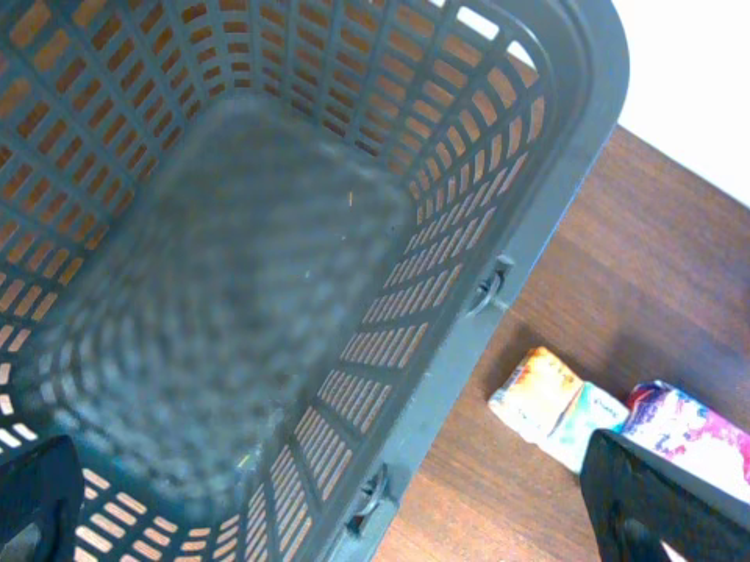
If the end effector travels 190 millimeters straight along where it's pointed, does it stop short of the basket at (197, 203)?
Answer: yes
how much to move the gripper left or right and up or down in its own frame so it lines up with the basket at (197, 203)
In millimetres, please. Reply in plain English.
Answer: The gripper should go 132 millimeters to the left and 72 millimeters down.
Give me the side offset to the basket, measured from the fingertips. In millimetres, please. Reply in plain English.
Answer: Roughly 132 millimeters to the left for the basket.
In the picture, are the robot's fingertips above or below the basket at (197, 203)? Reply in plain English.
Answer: The robot's fingertips appear below the basket at (197, 203) in the picture.
